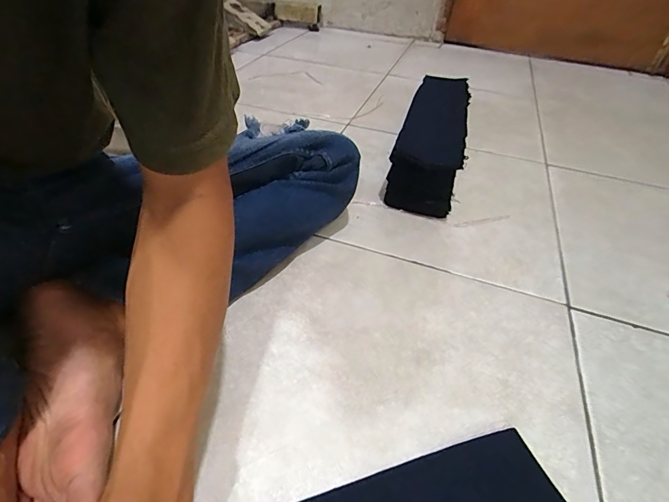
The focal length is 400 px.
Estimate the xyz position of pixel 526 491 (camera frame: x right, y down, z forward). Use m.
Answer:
(0.150, 0.191, 0.333)

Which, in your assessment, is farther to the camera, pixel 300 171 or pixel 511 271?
pixel 511 271

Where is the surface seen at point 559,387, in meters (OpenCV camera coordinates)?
(0.218, 0.134, 0.416)

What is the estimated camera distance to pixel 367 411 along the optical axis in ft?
1.235

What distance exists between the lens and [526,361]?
1.426 ft

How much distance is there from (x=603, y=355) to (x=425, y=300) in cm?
18.9

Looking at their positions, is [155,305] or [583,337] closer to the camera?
[155,305]

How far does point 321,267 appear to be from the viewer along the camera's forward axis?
522 mm

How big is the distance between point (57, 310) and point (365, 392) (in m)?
0.293

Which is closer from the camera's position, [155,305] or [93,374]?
[155,305]

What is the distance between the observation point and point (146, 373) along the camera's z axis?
0.240 meters

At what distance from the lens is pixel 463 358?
0.434 metres

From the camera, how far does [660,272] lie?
22.32 inches

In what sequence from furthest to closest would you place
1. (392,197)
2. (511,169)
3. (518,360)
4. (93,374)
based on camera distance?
(511,169) > (392,197) > (518,360) > (93,374)

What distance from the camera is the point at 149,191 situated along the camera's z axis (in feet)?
0.928

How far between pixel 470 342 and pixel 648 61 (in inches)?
68.79

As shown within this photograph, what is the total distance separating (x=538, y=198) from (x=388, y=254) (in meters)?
0.324

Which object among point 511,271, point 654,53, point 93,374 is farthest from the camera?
point 654,53

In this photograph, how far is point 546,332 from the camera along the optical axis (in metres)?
0.468

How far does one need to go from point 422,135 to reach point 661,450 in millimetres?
485

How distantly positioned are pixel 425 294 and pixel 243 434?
0.273 m

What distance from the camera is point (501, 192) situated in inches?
28.51

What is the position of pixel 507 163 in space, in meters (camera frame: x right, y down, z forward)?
(0.318, -0.163, 0.777)
